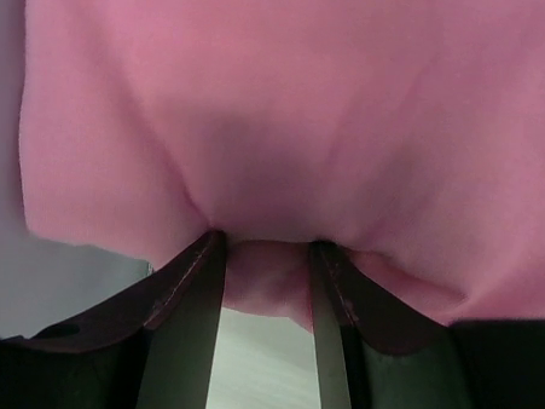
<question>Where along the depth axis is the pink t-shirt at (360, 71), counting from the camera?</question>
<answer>around 12.8 cm</answer>
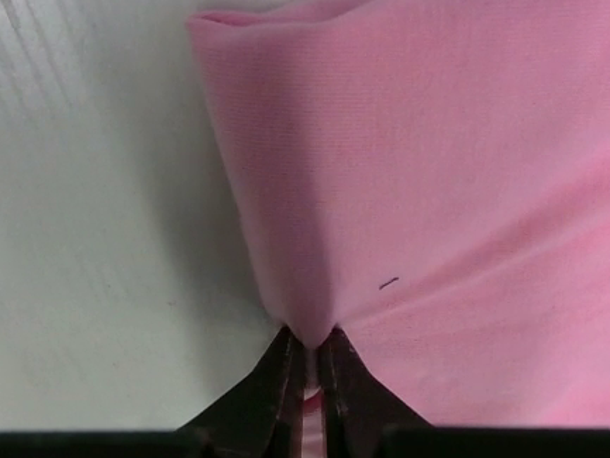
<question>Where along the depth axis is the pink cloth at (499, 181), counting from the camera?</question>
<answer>around 13.6 cm</answer>
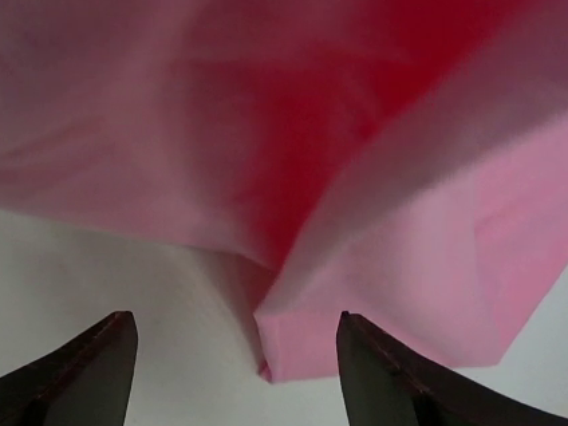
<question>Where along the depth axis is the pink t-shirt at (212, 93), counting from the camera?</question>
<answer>around 21.6 cm</answer>
